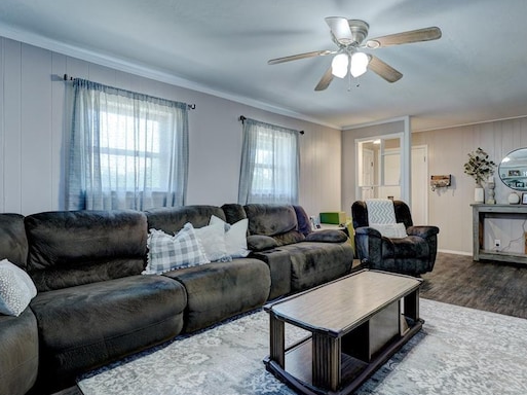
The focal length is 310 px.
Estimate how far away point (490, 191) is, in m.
5.359
